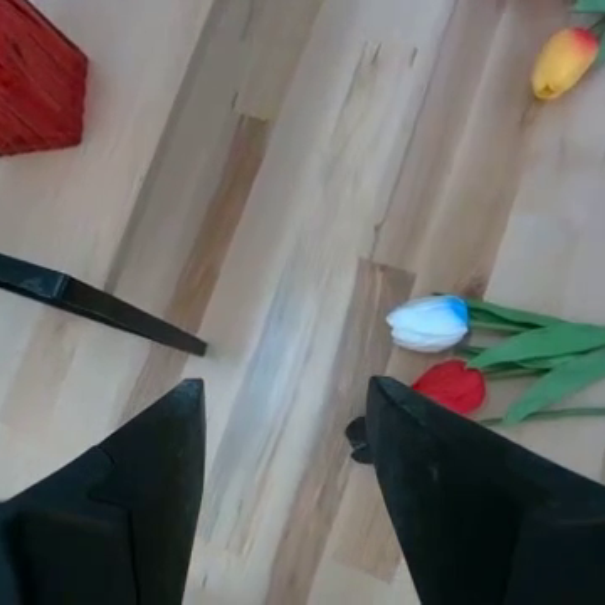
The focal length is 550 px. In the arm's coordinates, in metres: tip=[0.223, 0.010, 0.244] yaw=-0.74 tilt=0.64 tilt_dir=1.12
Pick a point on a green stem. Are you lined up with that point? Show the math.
Green stem: pixel (577, 412)
Where the gripper would land if lowered straight down: (344, 439)
Offset right in the image ≈ 0.137 m
Offset up in the image ≈ 0.013 m
Image right, in the arm's axes = (cos(yaw), sin(yaw)) = (cos(-0.74), sin(-0.74)) = (0.738, -0.674)
Image up, in the arm's axes = (-sin(yaw), cos(yaw)) = (0.674, 0.738)
Move = offset right × image right + offset up × image up = 0.137 × (0.738, -0.674) + 0.013 × (0.674, 0.738) = (0.110, -0.083) m
New position = tip + move = (0.223, 0.010) + (0.110, -0.083) = (0.333, -0.073) m
Length of the move = √(0.110² + (-0.083)²) = 0.138 m
Lined up (within 0.02 m)? 0.138 ≥ 0.02, so no
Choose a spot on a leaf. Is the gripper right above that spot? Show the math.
Leaf: pixel (595, 367)
Where the gripper would land if lowered straight down: (344, 439)
Offset right in the image ≈ 0.149 m
Offset up in the image ≈ 0.039 m
Image right, in the arm's axes = (cos(yaw), sin(yaw)) = (cos(-0.74), sin(-0.74)) = (0.738, -0.674)
Image up, in the arm's axes = (-sin(yaw), cos(yaw)) = (0.674, 0.738)
Move = offset right × image right + offset up × image up = 0.149 × (0.738, -0.674) + 0.039 × (0.674, 0.738) = (0.136, -0.072) m
New position = tip + move = (0.223, 0.010) + (0.136, -0.072) = (0.359, -0.062) m
Length of the move = √(0.136² + (-0.072)²) = 0.154 m
Lined up (within 0.02 m)? 0.154 ≥ 0.02, so no
